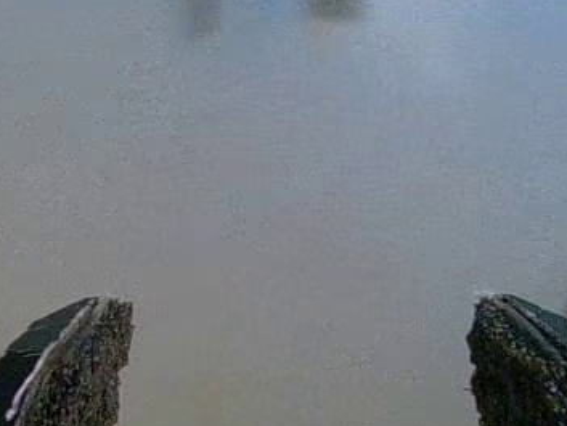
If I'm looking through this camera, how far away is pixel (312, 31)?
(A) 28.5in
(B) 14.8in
B

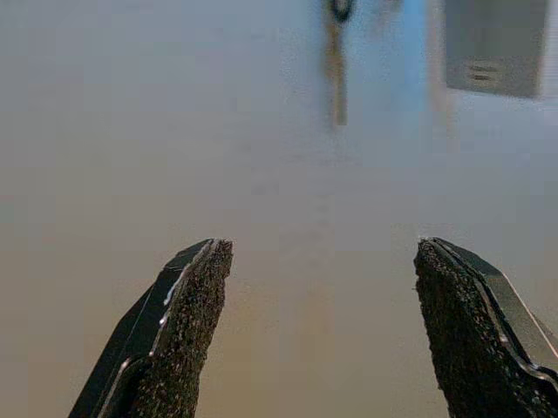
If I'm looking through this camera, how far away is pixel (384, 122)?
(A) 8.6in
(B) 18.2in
A

